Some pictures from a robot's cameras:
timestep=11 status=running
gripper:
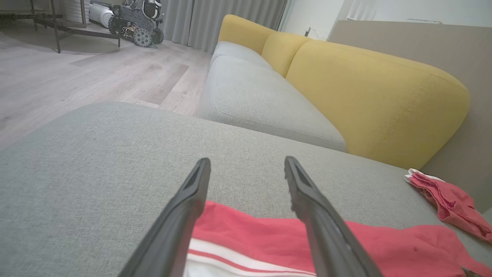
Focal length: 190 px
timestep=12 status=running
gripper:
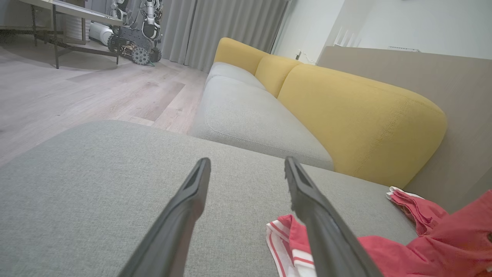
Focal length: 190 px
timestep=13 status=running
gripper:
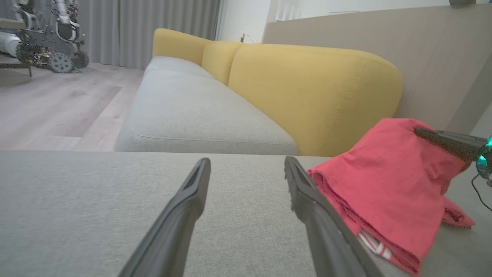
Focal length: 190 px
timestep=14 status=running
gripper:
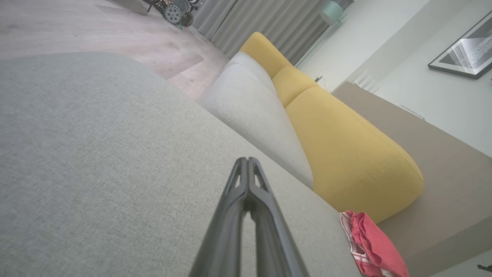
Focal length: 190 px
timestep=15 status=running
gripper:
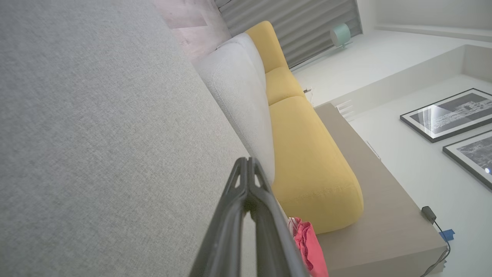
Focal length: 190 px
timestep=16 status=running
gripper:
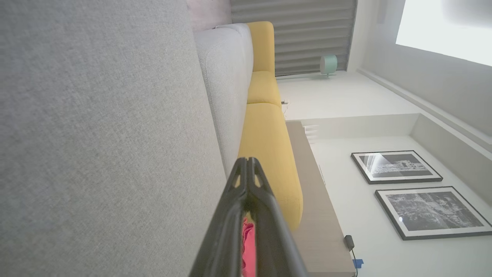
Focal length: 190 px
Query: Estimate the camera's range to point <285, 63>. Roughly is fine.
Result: 3.52 m
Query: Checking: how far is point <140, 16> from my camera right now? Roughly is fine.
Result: 0.20 m
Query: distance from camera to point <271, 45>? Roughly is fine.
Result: 2.60 m
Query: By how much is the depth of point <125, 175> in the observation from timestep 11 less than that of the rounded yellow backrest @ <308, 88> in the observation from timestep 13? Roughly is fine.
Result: 0.48 m
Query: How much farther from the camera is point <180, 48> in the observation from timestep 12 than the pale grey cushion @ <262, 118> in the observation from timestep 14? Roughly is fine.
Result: 2.45 m
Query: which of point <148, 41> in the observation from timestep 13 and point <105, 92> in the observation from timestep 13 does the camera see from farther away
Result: point <148, 41> in the observation from timestep 13
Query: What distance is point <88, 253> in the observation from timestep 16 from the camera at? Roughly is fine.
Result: 0.14 m
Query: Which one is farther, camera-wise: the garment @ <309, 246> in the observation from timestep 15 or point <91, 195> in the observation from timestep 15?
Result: the garment @ <309, 246> in the observation from timestep 15
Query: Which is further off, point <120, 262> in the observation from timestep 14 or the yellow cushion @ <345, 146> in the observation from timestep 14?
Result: the yellow cushion @ <345, 146> in the observation from timestep 14
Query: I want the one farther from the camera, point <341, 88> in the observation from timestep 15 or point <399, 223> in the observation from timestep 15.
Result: point <341, 88> in the observation from timestep 15
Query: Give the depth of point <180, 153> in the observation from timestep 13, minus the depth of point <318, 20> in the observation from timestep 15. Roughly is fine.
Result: -2.75 m
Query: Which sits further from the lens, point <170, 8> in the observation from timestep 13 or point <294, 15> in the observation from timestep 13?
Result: point <170, 8> in the observation from timestep 13
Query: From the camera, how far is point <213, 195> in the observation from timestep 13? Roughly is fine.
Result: 0.26 m
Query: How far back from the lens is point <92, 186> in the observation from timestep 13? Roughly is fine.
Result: 0.23 m
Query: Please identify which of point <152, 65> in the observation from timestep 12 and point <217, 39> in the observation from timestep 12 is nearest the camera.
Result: point <152, 65> in the observation from timestep 12
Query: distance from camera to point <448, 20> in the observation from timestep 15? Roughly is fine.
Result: 1.82 m
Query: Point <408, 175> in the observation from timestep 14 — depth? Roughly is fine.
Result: 0.71 m
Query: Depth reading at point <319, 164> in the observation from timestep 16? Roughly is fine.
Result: 1.83 m
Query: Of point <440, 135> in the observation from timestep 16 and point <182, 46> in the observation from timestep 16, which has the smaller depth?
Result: point <182, 46> in the observation from timestep 16
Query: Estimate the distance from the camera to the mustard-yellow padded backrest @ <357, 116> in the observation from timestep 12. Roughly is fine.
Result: 0.77 m
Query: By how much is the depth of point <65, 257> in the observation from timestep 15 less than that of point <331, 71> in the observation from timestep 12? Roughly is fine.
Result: 1.01 m
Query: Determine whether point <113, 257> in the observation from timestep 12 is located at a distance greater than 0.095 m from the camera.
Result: yes
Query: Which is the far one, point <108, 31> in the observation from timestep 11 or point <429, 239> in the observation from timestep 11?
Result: point <108, 31> in the observation from timestep 11
